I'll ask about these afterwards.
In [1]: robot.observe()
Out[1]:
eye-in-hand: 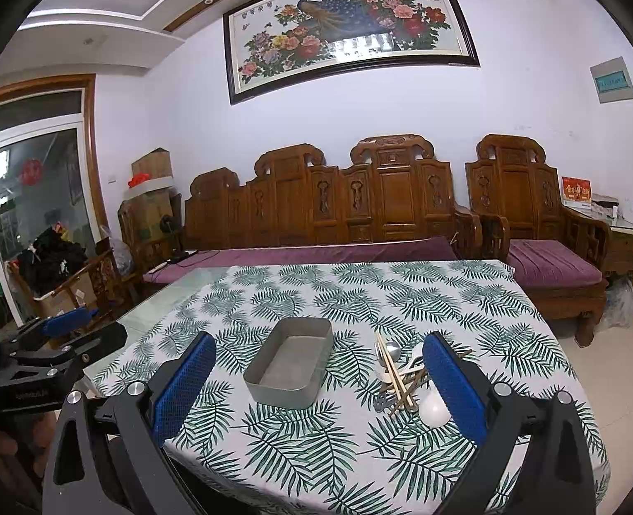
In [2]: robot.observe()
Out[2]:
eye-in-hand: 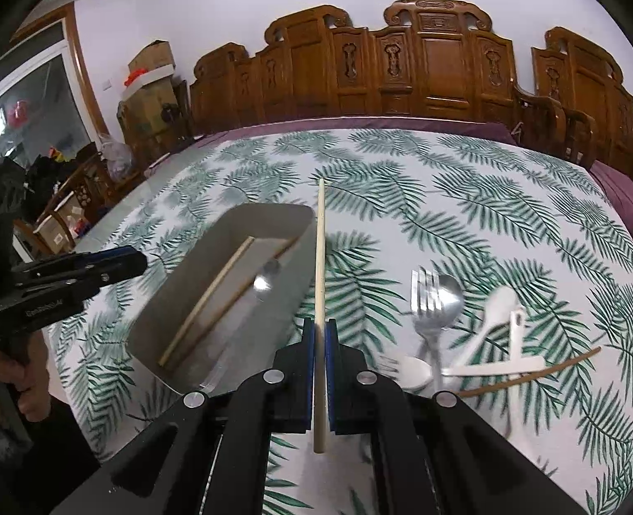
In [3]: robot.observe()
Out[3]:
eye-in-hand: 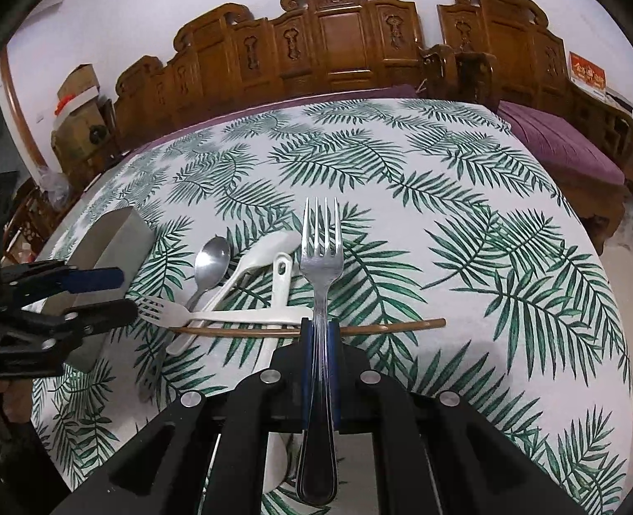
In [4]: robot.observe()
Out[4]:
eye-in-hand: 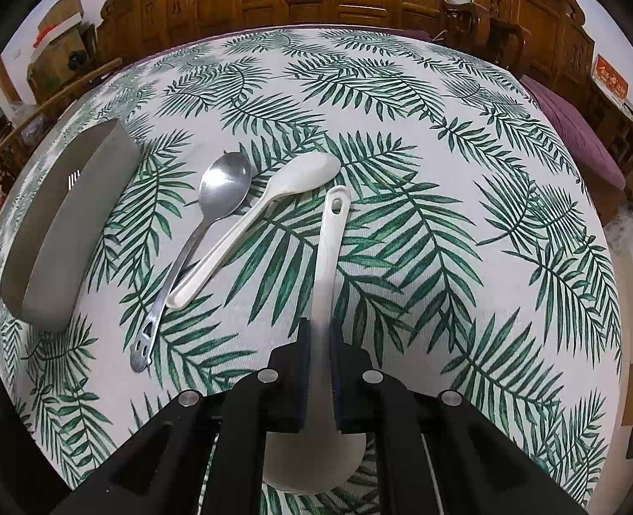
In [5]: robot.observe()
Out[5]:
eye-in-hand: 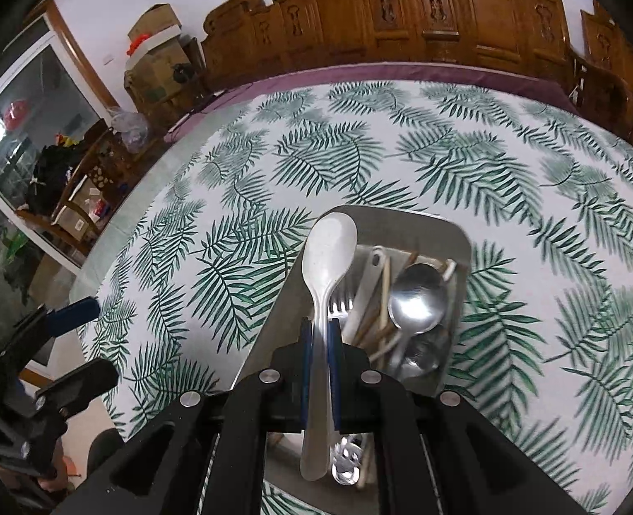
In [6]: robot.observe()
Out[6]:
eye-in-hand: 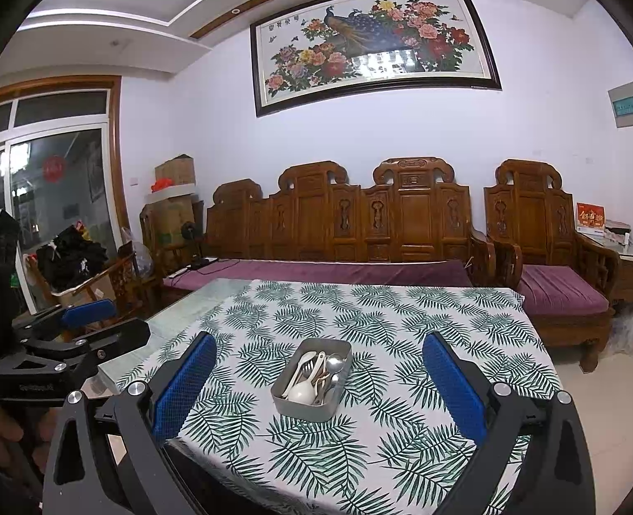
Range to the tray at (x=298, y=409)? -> 16.2 in
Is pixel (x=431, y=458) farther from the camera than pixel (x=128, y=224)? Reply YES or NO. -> NO
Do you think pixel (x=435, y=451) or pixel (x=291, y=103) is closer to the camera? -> pixel (x=435, y=451)
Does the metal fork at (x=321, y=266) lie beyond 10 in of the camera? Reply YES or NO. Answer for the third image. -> NO
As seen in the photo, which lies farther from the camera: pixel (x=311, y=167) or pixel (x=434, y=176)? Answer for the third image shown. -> pixel (x=311, y=167)
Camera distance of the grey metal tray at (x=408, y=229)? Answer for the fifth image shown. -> 7.7 in
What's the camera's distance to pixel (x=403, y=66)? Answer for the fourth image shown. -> 10.8 in
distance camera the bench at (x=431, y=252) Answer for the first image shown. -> 48.3 in
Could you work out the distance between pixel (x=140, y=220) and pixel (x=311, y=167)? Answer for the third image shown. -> 9.0 in
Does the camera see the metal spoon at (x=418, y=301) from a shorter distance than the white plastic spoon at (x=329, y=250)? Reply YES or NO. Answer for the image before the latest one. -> NO
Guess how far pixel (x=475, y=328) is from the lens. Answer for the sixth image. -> 23.7 in
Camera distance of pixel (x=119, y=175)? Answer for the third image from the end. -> 7.1 in
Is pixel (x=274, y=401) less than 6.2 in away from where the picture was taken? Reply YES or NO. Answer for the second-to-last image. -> YES
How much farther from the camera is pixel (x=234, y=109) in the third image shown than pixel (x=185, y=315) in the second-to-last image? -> 35.3 in
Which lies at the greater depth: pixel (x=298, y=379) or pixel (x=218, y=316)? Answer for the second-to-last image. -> pixel (x=218, y=316)
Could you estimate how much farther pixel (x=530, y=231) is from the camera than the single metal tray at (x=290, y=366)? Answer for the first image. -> 26.8 in
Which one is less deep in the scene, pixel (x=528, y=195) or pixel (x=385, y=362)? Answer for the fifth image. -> pixel (x=385, y=362)
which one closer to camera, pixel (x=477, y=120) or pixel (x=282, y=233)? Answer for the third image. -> pixel (x=282, y=233)
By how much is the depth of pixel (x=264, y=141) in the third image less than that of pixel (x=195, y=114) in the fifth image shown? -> 32.6 in
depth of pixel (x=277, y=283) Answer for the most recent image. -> 44.8 in
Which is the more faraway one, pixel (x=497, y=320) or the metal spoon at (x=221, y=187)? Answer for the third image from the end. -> the metal spoon at (x=221, y=187)
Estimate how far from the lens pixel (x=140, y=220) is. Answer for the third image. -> 10.3 in
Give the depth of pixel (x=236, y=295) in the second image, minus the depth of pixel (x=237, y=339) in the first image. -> -13.3 in
